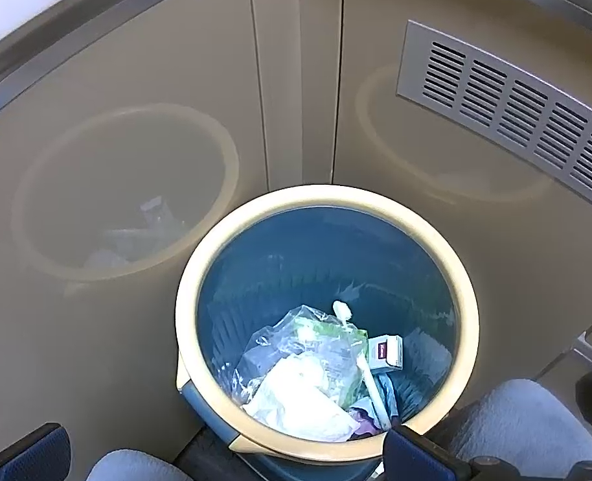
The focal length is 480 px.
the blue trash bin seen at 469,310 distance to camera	437 millimeters
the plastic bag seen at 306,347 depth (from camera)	613 millimeters
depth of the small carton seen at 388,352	577 millimeters
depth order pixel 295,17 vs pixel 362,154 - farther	pixel 362,154
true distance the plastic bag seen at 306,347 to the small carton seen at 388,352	108 millimeters
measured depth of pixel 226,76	391 millimeters
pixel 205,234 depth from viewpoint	485 millimeters
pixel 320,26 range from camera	434 millimeters
